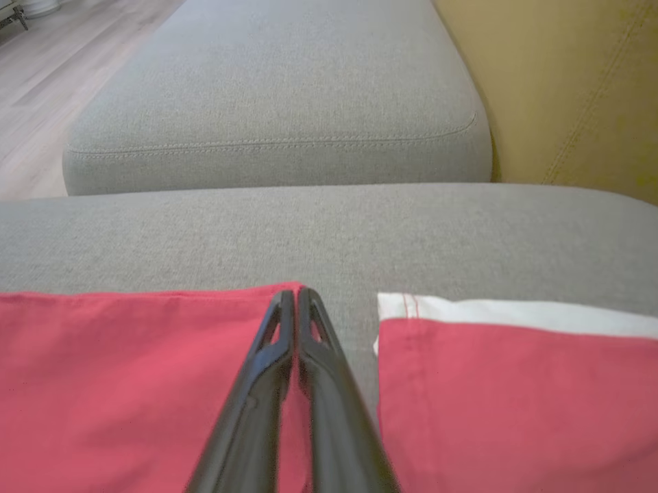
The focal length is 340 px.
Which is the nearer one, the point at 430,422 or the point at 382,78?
the point at 430,422

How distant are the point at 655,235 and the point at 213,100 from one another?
42.3 centimetres

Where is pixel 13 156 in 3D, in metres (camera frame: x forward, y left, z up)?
(1.020, 1.053, 0.308)

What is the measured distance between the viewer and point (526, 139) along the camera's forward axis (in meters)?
0.385

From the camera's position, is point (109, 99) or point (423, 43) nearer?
point (109, 99)

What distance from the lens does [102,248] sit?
21.5 centimetres

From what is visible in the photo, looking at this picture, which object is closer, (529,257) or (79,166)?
(529,257)

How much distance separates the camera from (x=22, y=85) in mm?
1430

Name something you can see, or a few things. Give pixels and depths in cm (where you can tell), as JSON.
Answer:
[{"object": "red hem", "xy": [59, 383], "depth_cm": 11.9}, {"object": "white band", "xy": [540, 315]}]

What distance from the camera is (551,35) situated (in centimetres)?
33.6

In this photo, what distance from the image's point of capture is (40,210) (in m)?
0.252

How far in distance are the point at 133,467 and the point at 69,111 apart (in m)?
1.548

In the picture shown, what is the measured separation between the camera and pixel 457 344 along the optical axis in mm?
138

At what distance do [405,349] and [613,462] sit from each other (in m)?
0.070

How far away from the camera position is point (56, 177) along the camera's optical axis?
3.016 feet

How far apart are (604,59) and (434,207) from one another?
0.196m

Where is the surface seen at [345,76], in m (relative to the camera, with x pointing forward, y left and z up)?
(0.416, -0.018, 0.200)

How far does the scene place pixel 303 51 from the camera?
0.456 metres
